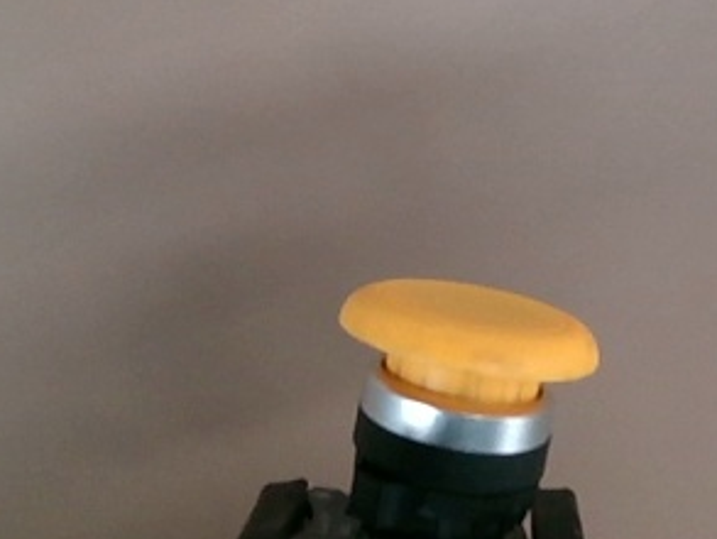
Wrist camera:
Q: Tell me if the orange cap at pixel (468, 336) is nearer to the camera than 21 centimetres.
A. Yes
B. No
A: A
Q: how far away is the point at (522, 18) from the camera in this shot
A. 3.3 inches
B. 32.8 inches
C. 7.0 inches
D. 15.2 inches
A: D
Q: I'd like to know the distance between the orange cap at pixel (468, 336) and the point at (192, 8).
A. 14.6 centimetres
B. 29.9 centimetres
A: B
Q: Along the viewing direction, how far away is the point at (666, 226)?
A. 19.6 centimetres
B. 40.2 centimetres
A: B
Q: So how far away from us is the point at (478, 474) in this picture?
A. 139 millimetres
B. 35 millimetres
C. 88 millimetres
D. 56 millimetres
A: A
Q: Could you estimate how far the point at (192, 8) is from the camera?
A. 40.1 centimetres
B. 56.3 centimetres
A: A
